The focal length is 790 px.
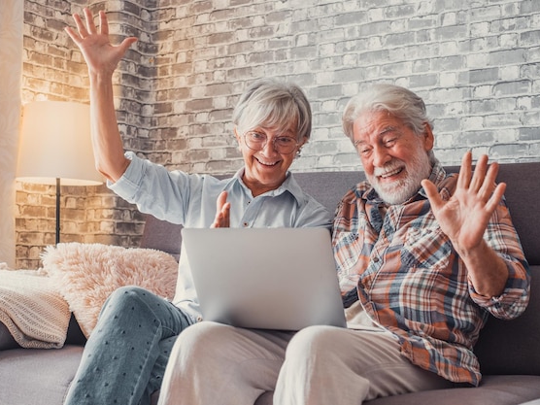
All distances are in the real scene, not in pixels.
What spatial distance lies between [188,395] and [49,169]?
206cm

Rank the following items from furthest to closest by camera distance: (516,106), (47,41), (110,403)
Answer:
(47,41) → (516,106) → (110,403)

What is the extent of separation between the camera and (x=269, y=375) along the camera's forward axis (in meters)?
1.77

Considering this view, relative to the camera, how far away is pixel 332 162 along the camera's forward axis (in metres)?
3.60

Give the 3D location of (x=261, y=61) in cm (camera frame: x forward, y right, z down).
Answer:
(382, -4, -68)

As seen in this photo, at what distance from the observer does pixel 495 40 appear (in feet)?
10.7

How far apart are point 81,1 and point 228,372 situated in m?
2.97

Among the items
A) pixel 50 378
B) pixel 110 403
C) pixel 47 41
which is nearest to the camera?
pixel 110 403

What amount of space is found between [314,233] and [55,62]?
279 cm

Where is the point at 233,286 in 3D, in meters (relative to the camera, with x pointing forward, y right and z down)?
(1.67, -0.08, 0.18)

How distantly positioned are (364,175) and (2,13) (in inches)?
82.0

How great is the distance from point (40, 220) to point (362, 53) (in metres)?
1.76

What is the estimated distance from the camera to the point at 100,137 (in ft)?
7.05

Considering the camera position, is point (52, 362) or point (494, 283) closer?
point (494, 283)

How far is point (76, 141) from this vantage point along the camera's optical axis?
3504 mm

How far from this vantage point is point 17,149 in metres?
3.59

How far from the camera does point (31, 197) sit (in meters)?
3.83

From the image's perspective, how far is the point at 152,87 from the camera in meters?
4.17

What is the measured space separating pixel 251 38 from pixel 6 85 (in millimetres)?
1175

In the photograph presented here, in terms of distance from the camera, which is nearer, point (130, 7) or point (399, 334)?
point (399, 334)

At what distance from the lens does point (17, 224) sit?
12.4 ft

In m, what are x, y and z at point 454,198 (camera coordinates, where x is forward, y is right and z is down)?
(1.71, 0.40, -0.01)
